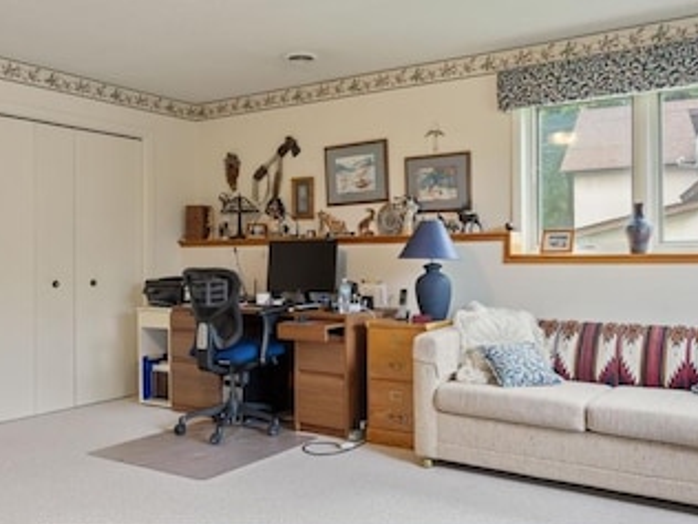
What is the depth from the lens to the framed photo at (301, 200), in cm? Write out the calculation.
Edge pixels: (302, 176), (303, 219)
Actual span across the view ≈ 33.2 cm
Apparent span = √((303 − 302)² + (219 − 176)²) = 43 px
Focal length ≈ 690 px
Distance = focal length × actual span / apparent span = 690 × 33.2 / 43 = 532.7 cm
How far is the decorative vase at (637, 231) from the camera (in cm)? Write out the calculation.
Edge pixels: (635, 203), (643, 254)
Actual span across the view ≈ 30.0 cm
Apparent span = √((643 − 635)² + (254 − 203)²) = 52 px
Distance = focal length × actual span / apparent span = 690 × 30.0 / 52 = 398.1 cm
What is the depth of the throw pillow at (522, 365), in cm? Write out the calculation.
Edge pixels: (482, 347), (562, 380)
Actual span across the view ≈ 44.7 cm
Apparent span = √((562 − 482)² + (380 − 347)²) = 87 px
Distance = focal length × actual span / apparent span = 690 × 44.7 / 87 = 354.5 cm
